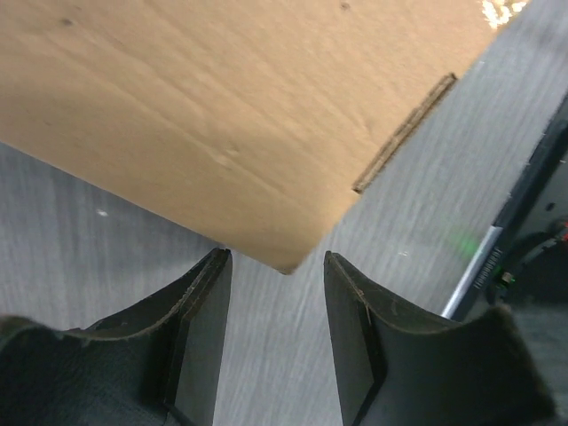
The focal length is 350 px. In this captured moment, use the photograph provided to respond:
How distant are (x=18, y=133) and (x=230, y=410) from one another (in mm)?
202

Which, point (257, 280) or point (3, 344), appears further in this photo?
point (257, 280)

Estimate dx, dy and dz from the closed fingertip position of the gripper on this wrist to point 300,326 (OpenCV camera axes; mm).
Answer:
(12, 46, 52)

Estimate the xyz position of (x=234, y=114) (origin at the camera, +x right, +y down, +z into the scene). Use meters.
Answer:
(-0.014, -0.027, 0.094)

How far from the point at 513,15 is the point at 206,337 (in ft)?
0.442

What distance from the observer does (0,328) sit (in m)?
0.033

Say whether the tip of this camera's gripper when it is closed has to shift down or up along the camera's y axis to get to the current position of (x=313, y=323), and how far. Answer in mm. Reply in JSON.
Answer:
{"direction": "down", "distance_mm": 46}

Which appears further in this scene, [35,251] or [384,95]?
[35,251]

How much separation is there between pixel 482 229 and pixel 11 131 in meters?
0.233

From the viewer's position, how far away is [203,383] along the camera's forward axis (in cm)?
9.7

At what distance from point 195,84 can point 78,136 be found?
1.22 inches

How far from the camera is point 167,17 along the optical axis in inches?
3.07

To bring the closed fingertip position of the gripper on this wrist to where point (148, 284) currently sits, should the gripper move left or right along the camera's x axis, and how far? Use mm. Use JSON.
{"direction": "left", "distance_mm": 56}

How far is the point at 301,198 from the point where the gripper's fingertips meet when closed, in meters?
0.042

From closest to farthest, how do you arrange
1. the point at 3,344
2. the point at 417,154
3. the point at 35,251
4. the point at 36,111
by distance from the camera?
the point at 3,344
the point at 36,111
the point at 35,251
the point at 417,154

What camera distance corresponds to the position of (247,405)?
0.224 m

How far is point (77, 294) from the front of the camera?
0.465 feet

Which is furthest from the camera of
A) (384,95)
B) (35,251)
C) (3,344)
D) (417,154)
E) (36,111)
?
(417,154)

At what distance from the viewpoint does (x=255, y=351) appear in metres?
0.199

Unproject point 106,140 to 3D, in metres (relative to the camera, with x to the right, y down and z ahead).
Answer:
(-0.045, -0.019, 0.087)

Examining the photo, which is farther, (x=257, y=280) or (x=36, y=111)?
(x=257, y=280)

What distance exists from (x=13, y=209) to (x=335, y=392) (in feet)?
0.756

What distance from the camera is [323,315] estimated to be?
204 mm

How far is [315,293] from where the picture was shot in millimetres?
192

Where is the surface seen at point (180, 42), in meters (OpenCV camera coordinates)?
(-0.025, -0.041, 0.081)

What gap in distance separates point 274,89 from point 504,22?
0.077 meters

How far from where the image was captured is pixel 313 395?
0.246 metres
